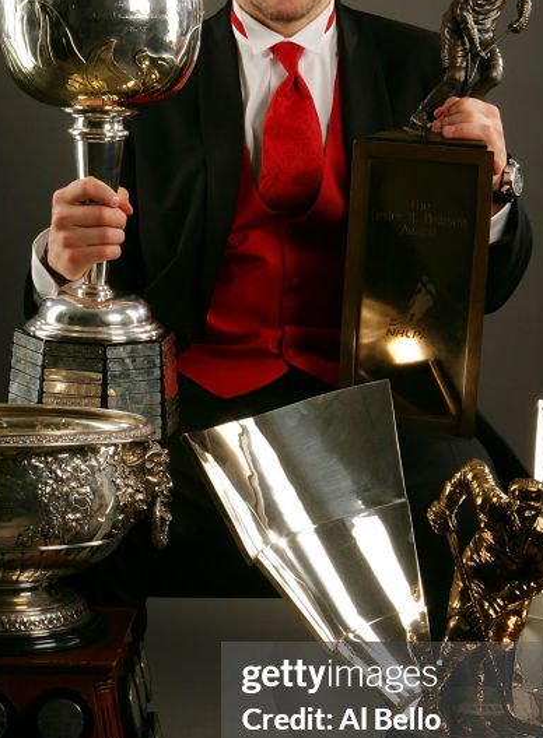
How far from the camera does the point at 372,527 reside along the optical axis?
2579 millimetres

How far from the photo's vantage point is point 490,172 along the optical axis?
284 cm

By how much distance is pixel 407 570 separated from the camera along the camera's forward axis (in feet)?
8.44

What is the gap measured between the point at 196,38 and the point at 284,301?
2.16 ft

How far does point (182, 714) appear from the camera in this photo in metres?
3.50

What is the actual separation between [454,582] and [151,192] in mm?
1049

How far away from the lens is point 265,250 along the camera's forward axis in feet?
10.4

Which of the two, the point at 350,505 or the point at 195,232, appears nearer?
the point at 350,505

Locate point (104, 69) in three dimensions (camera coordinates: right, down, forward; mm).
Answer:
(-223, -400, 2543)

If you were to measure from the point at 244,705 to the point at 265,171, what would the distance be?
40.4 inches

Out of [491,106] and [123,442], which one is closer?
[123,442]

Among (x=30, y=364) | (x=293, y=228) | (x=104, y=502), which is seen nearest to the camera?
(x=104, y=502)

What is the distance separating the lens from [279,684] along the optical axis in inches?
142

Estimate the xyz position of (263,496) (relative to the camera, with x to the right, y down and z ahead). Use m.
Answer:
(-0.01, 0.17, 2.53)

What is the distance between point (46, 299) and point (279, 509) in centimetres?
47

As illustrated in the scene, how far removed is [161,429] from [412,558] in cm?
41

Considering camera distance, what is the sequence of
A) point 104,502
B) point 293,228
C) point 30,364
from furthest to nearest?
point 293,228
point 30,364
point 104,502

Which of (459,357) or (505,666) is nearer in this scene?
(505,666)

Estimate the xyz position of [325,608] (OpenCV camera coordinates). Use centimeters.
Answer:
(7, 32, 249)

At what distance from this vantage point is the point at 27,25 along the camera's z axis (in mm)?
2524

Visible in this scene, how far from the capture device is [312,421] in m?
2.59

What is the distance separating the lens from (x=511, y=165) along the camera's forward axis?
2.95 m

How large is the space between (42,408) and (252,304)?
748 millimetres
